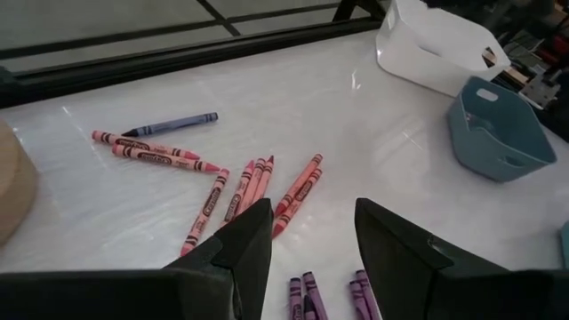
Which is nearer to the fingertips of the gripper, the crayon near 287,199 or the wooden disc?
Answer: Relative to the fingertips, the closer of the crayon near 287,199 and the wooden disc is the crayon.
